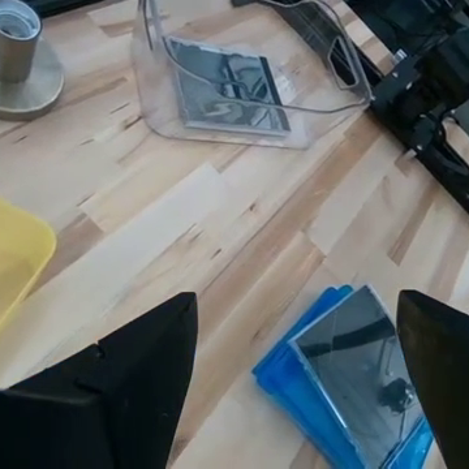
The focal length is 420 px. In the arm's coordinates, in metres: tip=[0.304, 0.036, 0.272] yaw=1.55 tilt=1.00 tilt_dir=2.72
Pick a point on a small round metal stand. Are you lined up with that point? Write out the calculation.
Small round metal stand: at (5, 59)
Where the gripper would land if lowered straight down: (87, 428)
Error right in the image ≈ -0.132 m
Error up in the image ≈ 0.266 m
Image right, in the arm's axes = (cos(yaw), sin(yaw)) = (cos(1.55), sin(1.55)) = (0.021, 1.000)
Image up, in the arm's axes = (-sin(yaw), cos(yaw)) = (-1.000, 0.021)
Move = error right × image right + error up × image up = -0.132 × (0.021, 1.000) + 0.266 × (-1.000, 0.021) = (-0.269, -0.126) m
Goal = tip + move = (0.304, 0.036) + (-0.269, -0.126) = (0.035, -0.090) m
Length of the move = √((-0.269)² + (-0.126)²) = 0.297 m
Lined up (within 0.02 m)? 0.297 ≥ 0.02, so no
